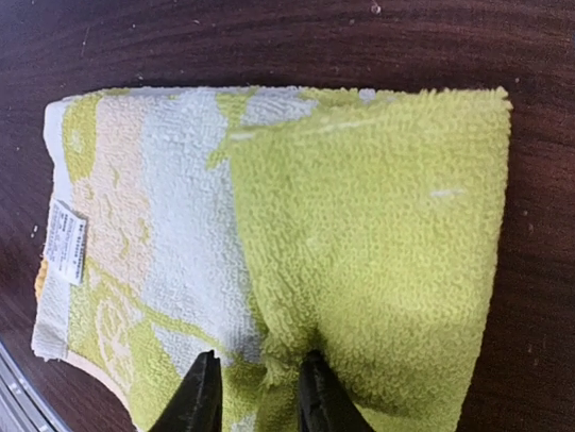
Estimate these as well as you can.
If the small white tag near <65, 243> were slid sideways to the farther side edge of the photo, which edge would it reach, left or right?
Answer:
right
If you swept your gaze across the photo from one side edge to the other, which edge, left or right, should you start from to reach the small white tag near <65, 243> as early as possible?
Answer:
left
